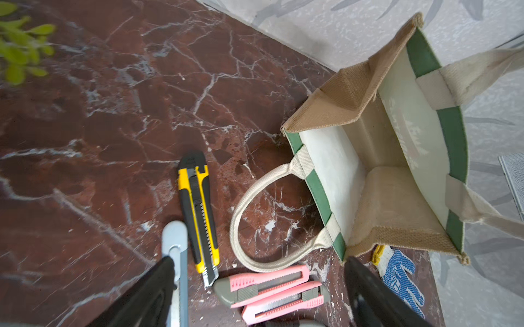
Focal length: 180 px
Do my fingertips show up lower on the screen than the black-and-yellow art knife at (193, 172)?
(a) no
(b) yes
b
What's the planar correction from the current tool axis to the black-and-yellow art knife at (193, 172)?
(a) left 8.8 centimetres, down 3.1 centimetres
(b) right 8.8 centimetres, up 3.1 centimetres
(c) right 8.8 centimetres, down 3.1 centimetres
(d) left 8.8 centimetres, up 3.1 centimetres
a
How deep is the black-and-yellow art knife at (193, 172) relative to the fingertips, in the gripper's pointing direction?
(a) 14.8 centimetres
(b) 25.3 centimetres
a
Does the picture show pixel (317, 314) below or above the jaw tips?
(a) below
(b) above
a
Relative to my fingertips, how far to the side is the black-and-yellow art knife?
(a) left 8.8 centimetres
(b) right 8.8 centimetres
a
